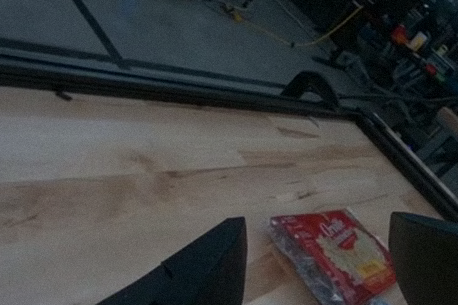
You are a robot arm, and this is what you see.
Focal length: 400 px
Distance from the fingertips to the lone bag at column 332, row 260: 282mm.
